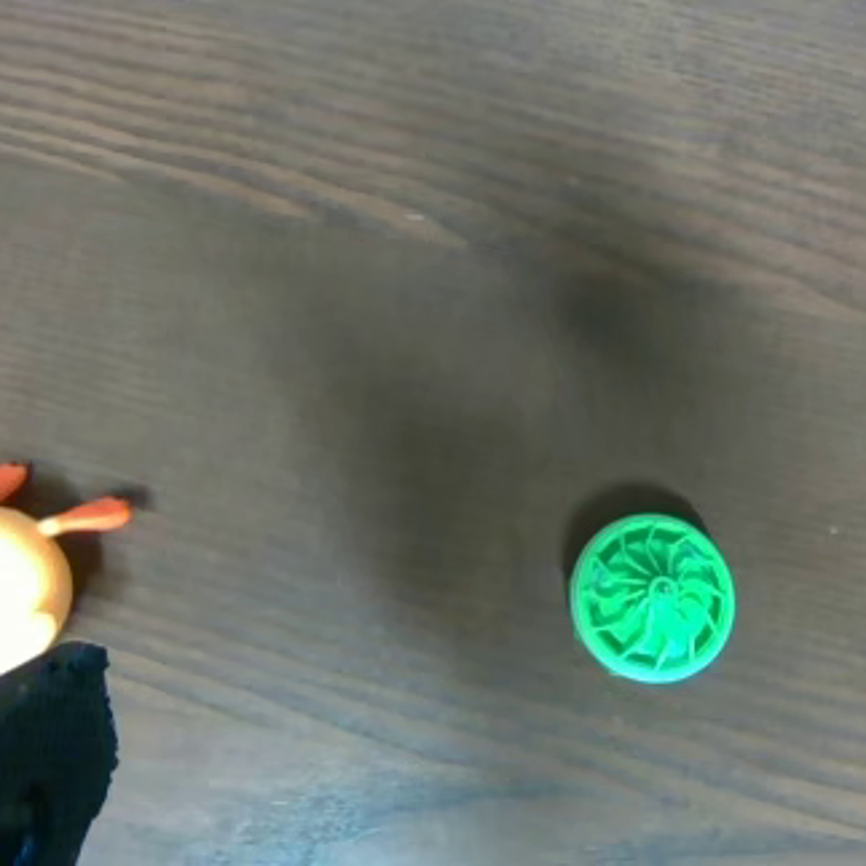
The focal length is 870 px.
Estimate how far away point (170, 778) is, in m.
0.269
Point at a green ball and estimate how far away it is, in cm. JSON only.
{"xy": [650, 585], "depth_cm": 27.0}
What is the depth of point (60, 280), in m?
0.323
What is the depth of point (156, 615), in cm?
28.5
